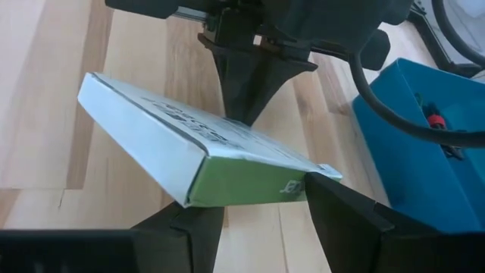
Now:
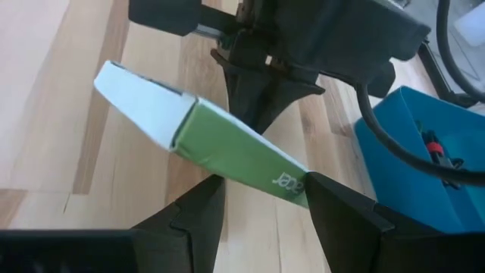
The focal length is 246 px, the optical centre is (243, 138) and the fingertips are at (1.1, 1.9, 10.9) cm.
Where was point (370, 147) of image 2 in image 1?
[370, 124]
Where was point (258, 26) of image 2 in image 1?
[243, 3]
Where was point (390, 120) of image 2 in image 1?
[389, 95]
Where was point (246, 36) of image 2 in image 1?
[231, 15]
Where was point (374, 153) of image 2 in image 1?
[374, 130]
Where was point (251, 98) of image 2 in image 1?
[242, 81]
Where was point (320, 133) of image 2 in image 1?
[317, 113]
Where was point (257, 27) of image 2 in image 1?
[242, 5]
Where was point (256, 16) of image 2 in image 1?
out of view
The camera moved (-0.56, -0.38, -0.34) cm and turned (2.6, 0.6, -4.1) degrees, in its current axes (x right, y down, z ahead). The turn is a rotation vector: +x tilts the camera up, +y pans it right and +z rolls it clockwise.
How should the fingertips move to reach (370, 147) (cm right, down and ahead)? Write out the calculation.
Same point in image 1: (370, 124)
Lens distortion: small
Without the rotation = (370, 124) rotated by (-2.6, -0.6, 4.1) degrees = (367, 144)
Shift in x = 367 - 370 = -3 px, too small to triangulate
Depth by eye ≈ 27.5 cm
Right of the camera ≈ 14.4 cm
Down from the camera ≈ 1.0 cm
From the fingertips = (right, down, depth) - fingertips = (14.4, 1.0, 27.5) - (1.1, 1.9, 10.9) = (13.3, -0.9, 16.6) cm
Would the fingertips close on that exact spot? no
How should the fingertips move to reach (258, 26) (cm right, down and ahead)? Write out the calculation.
Same point in image 1: (243, 3)
Lens distortion: small
Without the rotation = (243, 3) rotated by (-2.6, -0.6, 4.1) degrees = (249, 17)
Shift in x = 249 - 258 = -9 px, too small to triangulate
Depth by eye ≈ 13.2 cm
Right of the camera = (x - centre x) * depth / focal length = (258 - 243) * 13.2 / 246 = 0.8 cm
Down from the camera = (y - centre y) * depth / focal length = (26 - 138) * 13.2 / 246 = -6.0 cm
From the fingertips = (right, down, depth) - fingertips = (0.8, -6.0, 13.2) - (1.1, 1.9, 10.9) = (-0.3, -7.9, 2.3) cm
Would the fingertips close on that exact spot? no
